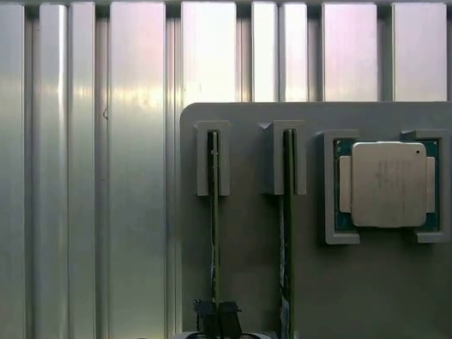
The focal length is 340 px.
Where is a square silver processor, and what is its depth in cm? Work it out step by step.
Position in the image: (390, 175)
Opposite edges: (390, 142), (390, 227)
Span in pixels = 227 - 142 = 85 px
Physical span ≈ 4.3 cm
Depth = focal length * physical span / span in pixels = 340 * 4.3 / 85 = 17.2 cm
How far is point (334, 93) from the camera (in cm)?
18.8
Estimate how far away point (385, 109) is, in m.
0.18
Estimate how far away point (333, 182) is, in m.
0.17
